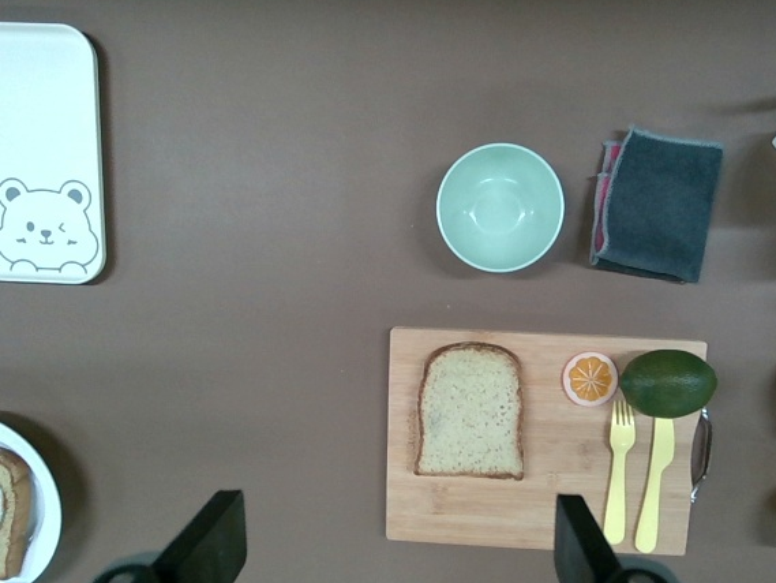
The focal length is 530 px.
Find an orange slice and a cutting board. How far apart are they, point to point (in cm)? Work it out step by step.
Orange slice: pixel (589, 380), depth ≈ 54.9 cm
Cutting board: pixel (565, 436), depth ≈ 56.1 cm
Gap across the image ≈ 6.5 cm
Depth gap = 56.1 - 54.9 = 1.2 cm
Total distance = sqrt(gap across the image^2 + depth gap^2) = sqrt(6.5^2 + 1.2^2) = 6.6 cm
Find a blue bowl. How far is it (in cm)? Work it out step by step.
Pixel: (501, 195)
Edge pixels: (500, 144), (500, 272)
Span in the image = 272 - 144 = 128 px
Real span ≈ 12.2 cm
Depth = focal length * real span / span in the image = 530 * 12.2 / 128 = 50.5 cm
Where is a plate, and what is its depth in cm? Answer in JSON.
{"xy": [44, 530], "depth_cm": 58.7}
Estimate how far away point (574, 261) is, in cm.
55.2
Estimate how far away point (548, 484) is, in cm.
56.9
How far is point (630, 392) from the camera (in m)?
0.514
